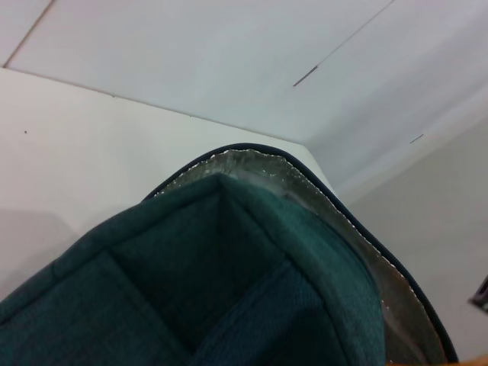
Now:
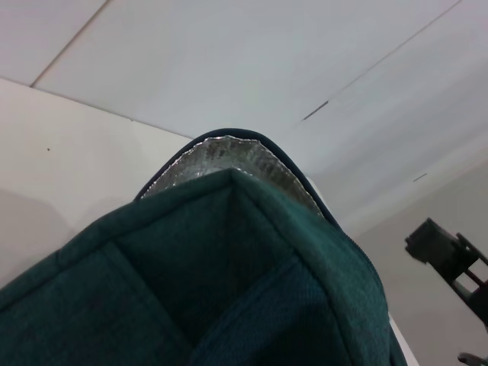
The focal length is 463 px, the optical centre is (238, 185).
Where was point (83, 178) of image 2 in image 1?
[65, 159]
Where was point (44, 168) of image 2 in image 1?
[23, 151]
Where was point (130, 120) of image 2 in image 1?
[112, 96]
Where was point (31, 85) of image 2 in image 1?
[5, 65]
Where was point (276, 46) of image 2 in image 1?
[259, 10]
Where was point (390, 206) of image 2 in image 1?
[389, 168]
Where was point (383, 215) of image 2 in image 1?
[383, 177]
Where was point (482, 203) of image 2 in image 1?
[482, 160]
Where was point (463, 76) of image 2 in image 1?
[457, 31]
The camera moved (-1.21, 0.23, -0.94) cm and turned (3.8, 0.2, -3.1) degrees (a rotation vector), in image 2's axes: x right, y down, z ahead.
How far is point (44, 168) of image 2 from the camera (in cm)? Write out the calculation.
Same point in image 1: (23, 151)
Lens distortion: small
Corrected for the turn = (23, 151) rotated by (-3.8, -0.2, 3.1) degrees = (23, 170)
Shift in x = 23 - 44 = -21 px
Pixels from centre = 23 - 238 = -215 px
Depth = (focal length * move right - pixels from centre * move ahead) / shift = (463 * (-1.21) - (-215) * (-0.94)) / (-21) = (-560.23 - 202.1) / (-21) = -762.33 / (-21) = 36.3 cm
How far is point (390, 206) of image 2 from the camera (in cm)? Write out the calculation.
Same point in image 1: (389, 168)
Lens distortion: small
Corrected for the turn = (389, 168) rotated by (-3.8, -0.2, 3.1) degrees = (387, 207)
Shift in x = 387 - 390 = -3 px, too small to triangulate
Estimated depth ≈ 143.0 cm
